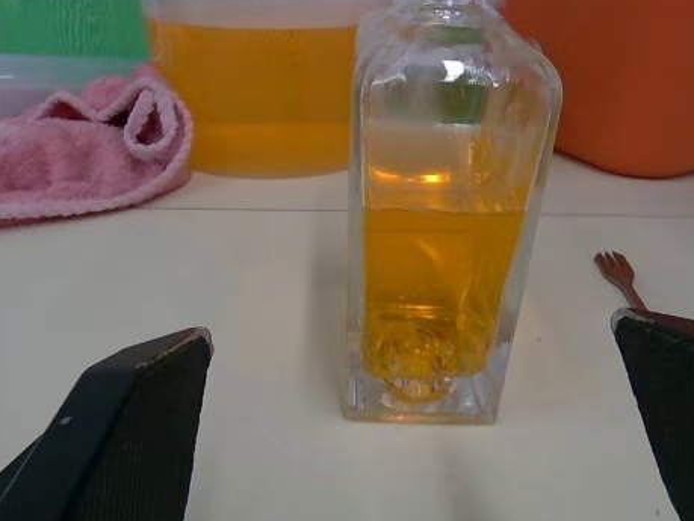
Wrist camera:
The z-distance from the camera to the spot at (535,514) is 16.2 centimeters.
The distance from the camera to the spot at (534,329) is 24.3 centimeters.
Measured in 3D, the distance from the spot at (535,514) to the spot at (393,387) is 6.0 centimeters.
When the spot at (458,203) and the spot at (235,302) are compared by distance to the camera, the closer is the spot at (458,203).
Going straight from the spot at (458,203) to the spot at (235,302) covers 12.1 centimeters.
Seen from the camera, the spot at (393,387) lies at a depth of 20.0 centimeters.
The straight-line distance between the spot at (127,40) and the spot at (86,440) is 44.7 centimeters.
